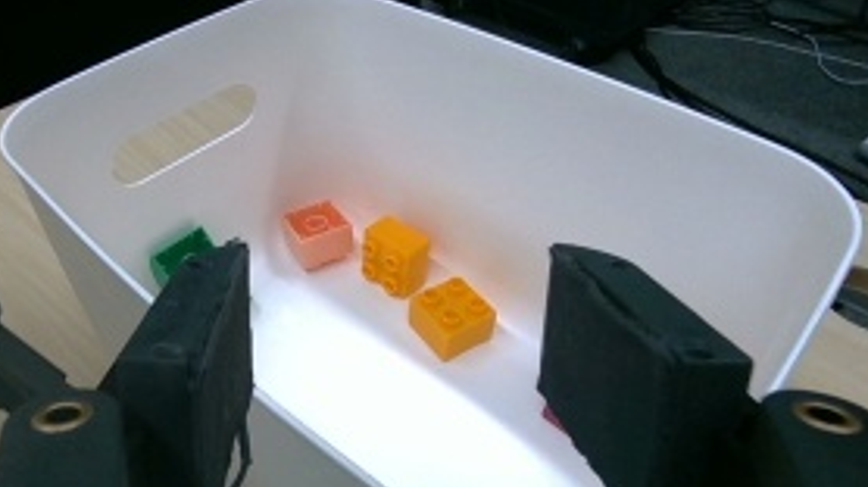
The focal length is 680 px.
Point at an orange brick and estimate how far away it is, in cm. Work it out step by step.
Pixel: (454, 316)
Endpoints: (425, 290), (476, 341)
Apparent size = sqrt((476 - 425)^2 + (341 - 290)^2) = 72 px
Actual size: about 3.5 cm
Depth = focal length * actual size / apparent size = 680 * 3.5 / 72 = 33.1 cm
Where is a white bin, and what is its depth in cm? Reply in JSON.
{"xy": [547, 179], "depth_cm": 30.0}
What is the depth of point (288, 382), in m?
0.34
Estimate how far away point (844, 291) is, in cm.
39.2
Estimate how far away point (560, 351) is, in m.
0.09
